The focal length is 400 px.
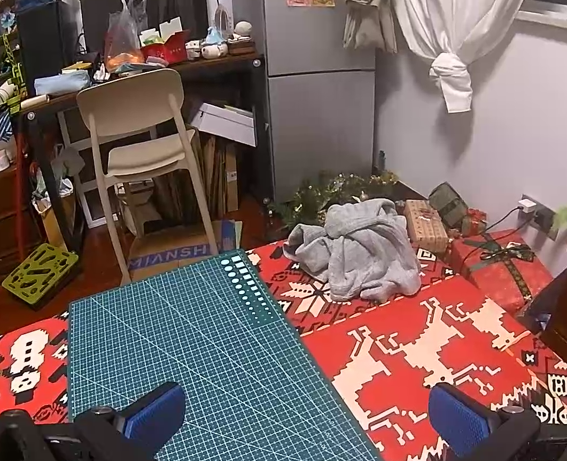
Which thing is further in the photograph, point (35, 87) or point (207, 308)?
point (35, 87)

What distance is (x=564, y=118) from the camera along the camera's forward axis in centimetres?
101.9

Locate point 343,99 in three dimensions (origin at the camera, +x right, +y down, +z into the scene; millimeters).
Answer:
(244, -564, 1624)

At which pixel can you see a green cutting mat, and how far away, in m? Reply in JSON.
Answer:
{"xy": [213, 349], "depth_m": 0.445}

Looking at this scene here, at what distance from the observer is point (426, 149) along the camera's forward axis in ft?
5.890

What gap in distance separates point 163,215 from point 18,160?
771 mm

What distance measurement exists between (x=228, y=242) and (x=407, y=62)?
3.606 feet

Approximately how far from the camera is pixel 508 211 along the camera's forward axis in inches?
53.53

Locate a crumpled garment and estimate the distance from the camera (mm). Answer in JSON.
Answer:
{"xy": [357, 255], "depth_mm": 562}

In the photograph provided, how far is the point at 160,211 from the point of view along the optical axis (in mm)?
1807

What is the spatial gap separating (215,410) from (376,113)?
1.586 metres

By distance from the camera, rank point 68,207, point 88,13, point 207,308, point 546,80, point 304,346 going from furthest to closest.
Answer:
point 68,207 > point 88,13 > point 546,80 > point 207,308 > point 304,346

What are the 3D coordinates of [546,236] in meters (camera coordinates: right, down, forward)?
(0.841, -0.011, 1.088)

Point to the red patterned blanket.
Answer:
(421,349)

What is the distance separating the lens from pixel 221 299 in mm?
526

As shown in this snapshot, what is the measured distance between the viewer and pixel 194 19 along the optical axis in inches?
64.97

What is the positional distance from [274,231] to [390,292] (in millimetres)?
1165

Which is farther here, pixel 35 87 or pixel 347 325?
pixel 35 87

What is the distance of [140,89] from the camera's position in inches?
45.15

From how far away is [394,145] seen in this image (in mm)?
1777
